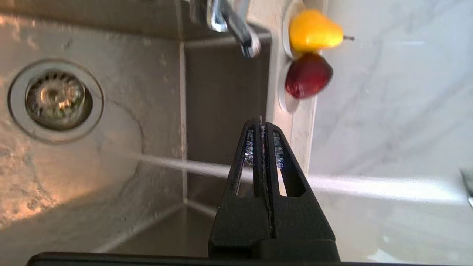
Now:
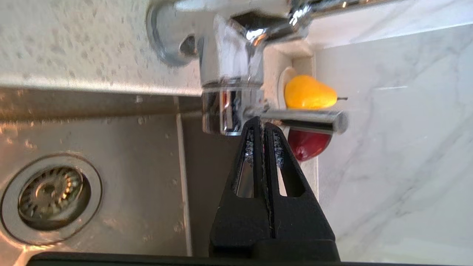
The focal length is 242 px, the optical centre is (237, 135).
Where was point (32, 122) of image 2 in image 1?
[33, 21]
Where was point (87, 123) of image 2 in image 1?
[89, 34]
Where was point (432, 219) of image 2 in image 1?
[416, 167]
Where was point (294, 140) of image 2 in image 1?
[292, 75]
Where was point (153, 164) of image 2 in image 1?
[153, 89]
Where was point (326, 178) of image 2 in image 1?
[321, 122]
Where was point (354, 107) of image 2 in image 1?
[361, 49]
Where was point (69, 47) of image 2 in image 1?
out of view
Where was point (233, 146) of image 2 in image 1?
[233, 78]
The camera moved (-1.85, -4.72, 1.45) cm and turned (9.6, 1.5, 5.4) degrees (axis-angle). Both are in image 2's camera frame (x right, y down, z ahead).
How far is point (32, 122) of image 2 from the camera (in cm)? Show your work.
Match in image 1: (33, 21)
Lens distortion: small
Corrected for the turn = (33, 21) rotated by (-9.6, -1.5, -5.4) degrees = (26, 84)
Shift in y = 84 - 122 = -38 px
Pixels from centre = 84 - 135 = -51 px
Depth = (focal length · move down - pixels from centre · move ahead) / shift = (242 · (-4.72) - (-51) · 1.45) / (-38) = (-1142.24 - (-73.95)) / (-38) = -1068.29 / (-38) = 28.1 cm
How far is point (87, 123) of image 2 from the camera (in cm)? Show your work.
Match in image 1: (89, 34)
Lens distortion: small
Corrected for the turn = (89, 34) rotated by (-9.6, -1.5, -5.4) degrees = (81, 91)
Shift in y = 91 - 123 = -32 px
Pixels from centre = 91 - 135 = -44 px
Depth = (focal length · move down - pixels from centre · move ahead) / shift = (242 · (-4.72) - (-44) · 1.45) / (-32) = (-1142.24 - (-63.8)) / (-32) = -1078.44 / (-32) = 33.7 cm
